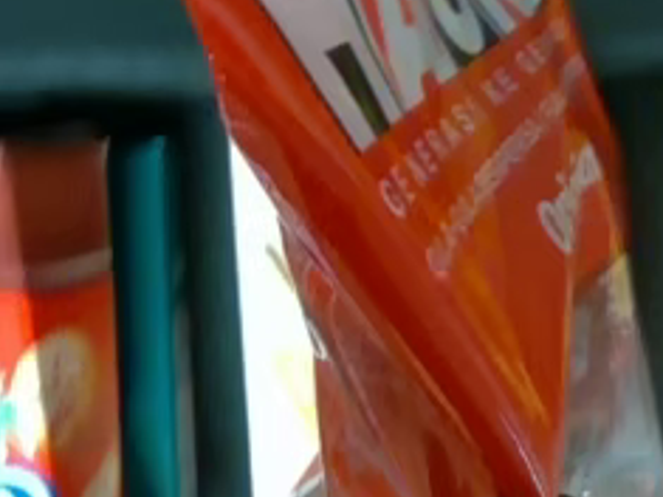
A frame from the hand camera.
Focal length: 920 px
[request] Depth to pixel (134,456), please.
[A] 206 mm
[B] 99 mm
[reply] A
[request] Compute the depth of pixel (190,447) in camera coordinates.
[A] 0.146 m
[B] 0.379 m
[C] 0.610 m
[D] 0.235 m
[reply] D
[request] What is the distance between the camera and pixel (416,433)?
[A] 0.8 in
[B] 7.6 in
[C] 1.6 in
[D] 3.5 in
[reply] D
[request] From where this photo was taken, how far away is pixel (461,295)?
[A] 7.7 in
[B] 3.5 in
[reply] B
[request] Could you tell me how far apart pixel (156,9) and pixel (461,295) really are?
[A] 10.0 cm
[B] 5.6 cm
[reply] A
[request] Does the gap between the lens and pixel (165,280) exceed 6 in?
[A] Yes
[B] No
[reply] A
